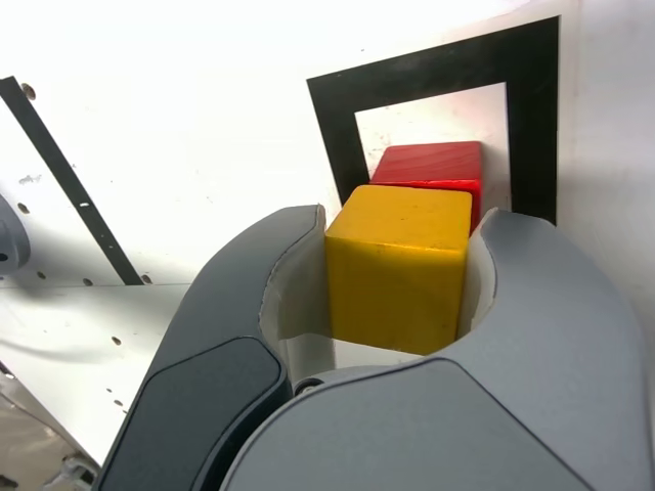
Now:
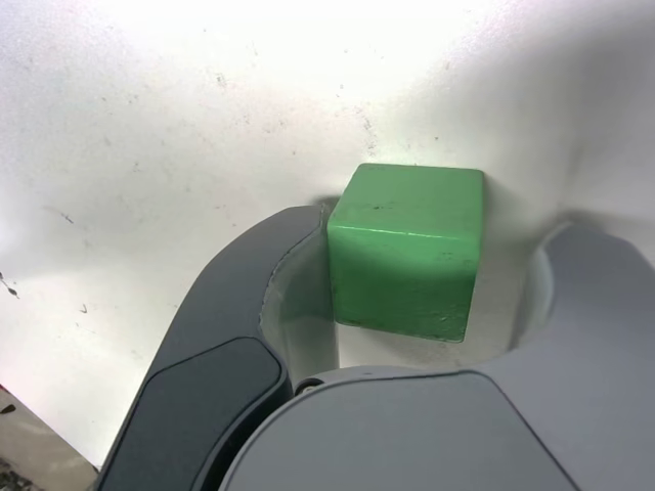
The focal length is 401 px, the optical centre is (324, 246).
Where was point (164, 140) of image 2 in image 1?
hidden
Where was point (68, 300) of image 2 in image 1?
hidden
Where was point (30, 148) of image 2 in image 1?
hidden
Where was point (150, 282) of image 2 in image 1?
hidden
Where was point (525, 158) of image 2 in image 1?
hidden
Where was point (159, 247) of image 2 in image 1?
hidden
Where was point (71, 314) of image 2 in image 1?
hidden
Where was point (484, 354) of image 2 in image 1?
out of view
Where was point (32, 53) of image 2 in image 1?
hidden
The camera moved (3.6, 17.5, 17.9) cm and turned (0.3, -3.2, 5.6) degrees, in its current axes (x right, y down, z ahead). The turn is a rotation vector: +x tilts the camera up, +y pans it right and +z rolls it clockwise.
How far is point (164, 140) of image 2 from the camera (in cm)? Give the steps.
In image 1: hidden, so can't triangulate
Depth ≈ 15.8 cm
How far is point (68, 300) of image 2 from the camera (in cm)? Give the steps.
In image 1: hidden, so can't triangulate
Depth ≈ 25.3 cm
